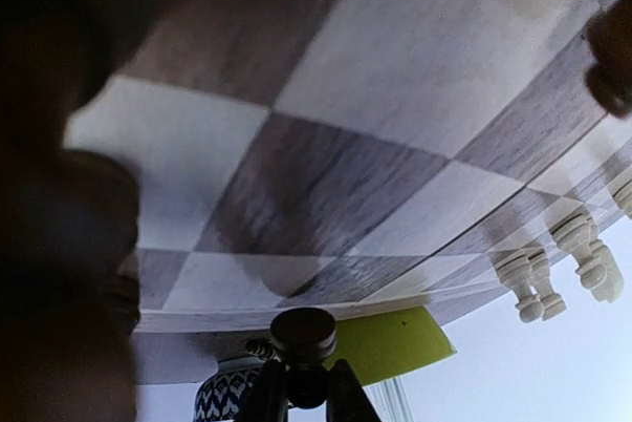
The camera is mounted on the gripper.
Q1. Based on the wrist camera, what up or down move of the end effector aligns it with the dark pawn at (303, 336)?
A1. 2.4 centimeters up

